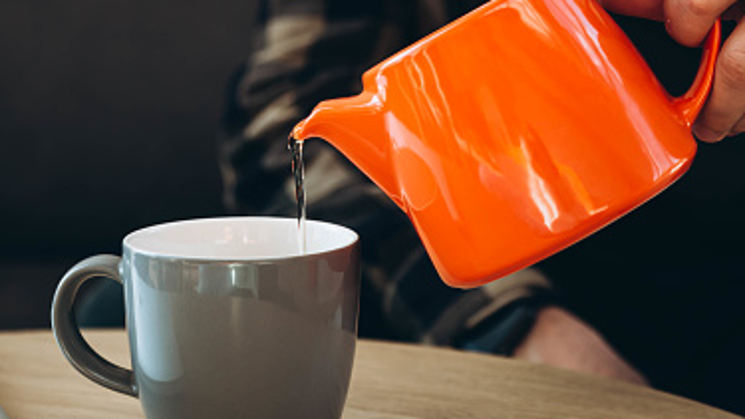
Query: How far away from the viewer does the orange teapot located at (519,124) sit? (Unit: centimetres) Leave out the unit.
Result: 60.6
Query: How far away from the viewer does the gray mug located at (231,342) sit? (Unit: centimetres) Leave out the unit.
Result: 59.6
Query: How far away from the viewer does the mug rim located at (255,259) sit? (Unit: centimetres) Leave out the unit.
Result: 58.9
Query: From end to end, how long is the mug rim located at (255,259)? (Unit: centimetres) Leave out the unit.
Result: 9.2
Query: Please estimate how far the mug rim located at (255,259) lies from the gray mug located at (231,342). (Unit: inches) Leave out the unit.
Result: 1.3
